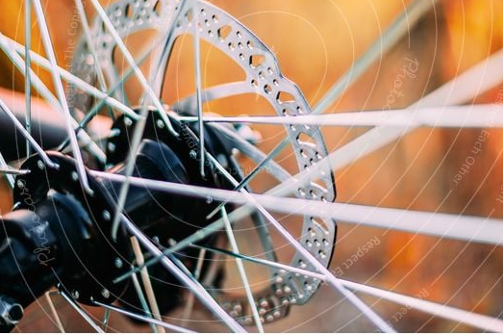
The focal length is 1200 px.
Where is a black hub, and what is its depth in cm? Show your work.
Position in the image: (143, 207)
Endpoints: (55, 269), (216, 134)
Apparent size = sqrt((216 - 55)^2 + (269 - 134)^2) = 210 px
Real size ≈ 7.9 cm
Distance = focal length * real size / apparent size = 1200 * 7.9 / 210 = 45.1 cm
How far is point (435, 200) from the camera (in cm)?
55.7
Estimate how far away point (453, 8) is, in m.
0.544
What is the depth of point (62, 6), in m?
0.608
